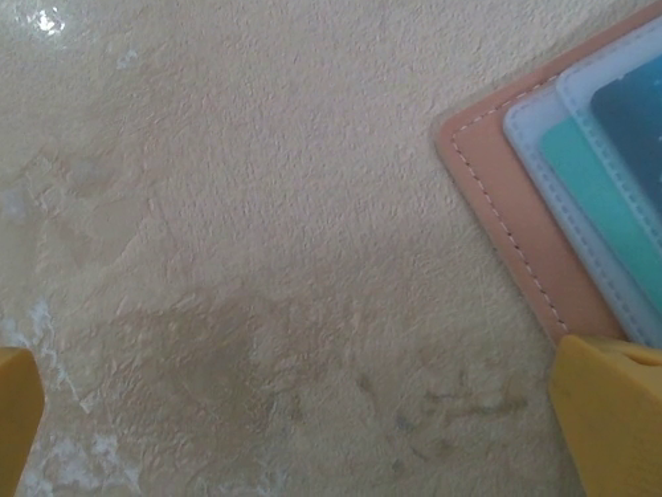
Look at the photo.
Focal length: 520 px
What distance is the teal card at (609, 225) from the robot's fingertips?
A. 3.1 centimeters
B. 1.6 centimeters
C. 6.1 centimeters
C
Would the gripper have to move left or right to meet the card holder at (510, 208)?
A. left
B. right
B
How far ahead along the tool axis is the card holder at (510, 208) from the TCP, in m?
0.017 meters.
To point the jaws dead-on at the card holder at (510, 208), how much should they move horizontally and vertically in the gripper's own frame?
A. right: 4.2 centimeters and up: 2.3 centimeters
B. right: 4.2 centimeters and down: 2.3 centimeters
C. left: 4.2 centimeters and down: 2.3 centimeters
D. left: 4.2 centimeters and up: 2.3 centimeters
A
